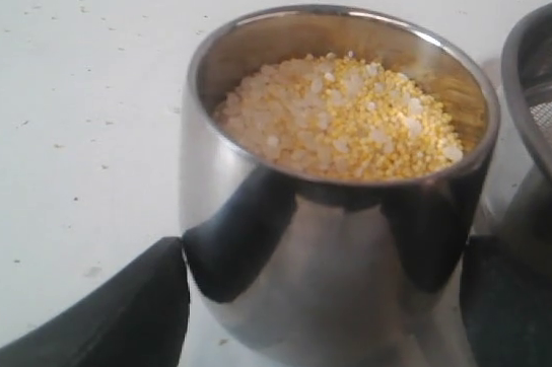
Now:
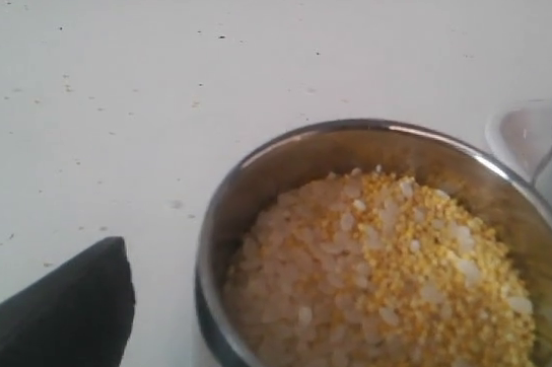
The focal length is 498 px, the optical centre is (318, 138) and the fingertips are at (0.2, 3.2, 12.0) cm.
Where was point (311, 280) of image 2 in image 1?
[281, 122]
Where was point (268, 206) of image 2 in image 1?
[252, 73]
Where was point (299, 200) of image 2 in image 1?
[279, 71]
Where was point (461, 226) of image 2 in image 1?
[413, 98]
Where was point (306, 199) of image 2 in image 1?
[285, 70]
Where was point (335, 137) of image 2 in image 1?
[314, 23]
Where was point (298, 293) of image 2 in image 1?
[269, 129]
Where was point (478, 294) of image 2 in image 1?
[418, 142]
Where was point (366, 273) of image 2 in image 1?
[327, 120]
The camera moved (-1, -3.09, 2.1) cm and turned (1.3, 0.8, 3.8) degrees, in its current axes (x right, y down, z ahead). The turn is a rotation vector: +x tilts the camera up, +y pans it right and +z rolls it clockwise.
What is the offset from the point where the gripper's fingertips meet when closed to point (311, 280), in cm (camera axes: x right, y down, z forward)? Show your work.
Match in image 1: (281, 122)
Lens distortion: small
Without the rotation = (281, 122) rotated by (-1.3, -0.8, -3.8) degrees = (273, 136)
Disparity in y = 136 - 280 = -144 px
Pixels from centre = 136 - 138 = -2 px
Depth = (focal length * move down - pixels from centre * move ahead) / disparity = (498 * (-3.09) - (-2) * 2.1) / (-144) = (-1538.82 - (-4.2)) / (-144) = -1534.62 / (-144) = 10.7 cm
Right of the camera = (x - centre x) * depth / focal length = (311 - 318) * 10.7 / 498 = -0.2 cm
Down from the camera = (y - centre y) * depth / focal length = (280 - 138) * 10.7 / 498 = 3.1 cm
From the fingertips = (right, down, depth) - fingertips = (-0.2, 3.1, 10.7) - (0.2, 3.2, 12.0) = (-0.4, -0.1, -1.3) cm
Between the fingers? yes
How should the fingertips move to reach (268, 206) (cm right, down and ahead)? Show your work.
Match in image 1: (252, 73)
Lens distortion: small
Without the rotation = (252, 73) rotated by (-1.3, -0.8, -3.8) degrees = (241, 89)
Disparity in y = 89 - 206 = -117 px
Pixels from centre = 89 - 138 = -49 px
Depth = (focal length * move down - pixels from centre * move ahead) / disparity = (498 * (-3.09) - (-49) * 2.1) / (-117) = (-1538.82 - (-102.9)) / (-117) = -1435.92 / (-117) = 12.3 cm
Right of the camera = (x - centre x) * depth / focal length = (268 - 318) * 12.3 / 498 = -1.2 cm
Down from the camera = (y - centre y) * depth / focal length = (206 - 138) * 12.3 / 498 = 1.7 cm
From the fingertips = (right, down, depth) - fingertips = (-1.2, 1.7, 12.3) - (0.2, 3.2, 12.0) = (-1.4, -1.5, 0.3) cm
Between the fingers? maybe
